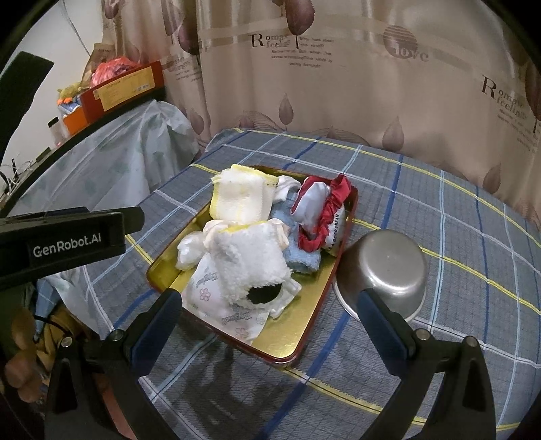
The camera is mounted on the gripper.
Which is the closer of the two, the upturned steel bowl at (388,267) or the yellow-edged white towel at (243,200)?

upturned steel bowl

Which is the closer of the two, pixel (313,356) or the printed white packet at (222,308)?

pixel (313,356)

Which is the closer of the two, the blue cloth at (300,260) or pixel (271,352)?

pixel (271,352)

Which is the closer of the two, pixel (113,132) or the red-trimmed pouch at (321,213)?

red-trimmed pouch at (321,213)

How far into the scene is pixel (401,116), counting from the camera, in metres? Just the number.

0.337

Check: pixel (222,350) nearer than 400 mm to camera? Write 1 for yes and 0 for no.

1

